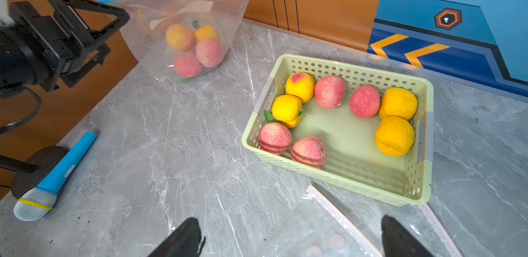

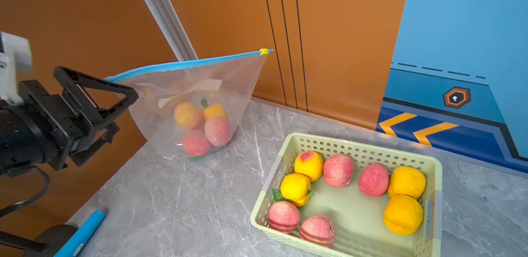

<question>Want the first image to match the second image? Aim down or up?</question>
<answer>up</answer>
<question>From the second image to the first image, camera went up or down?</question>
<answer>down</answer>
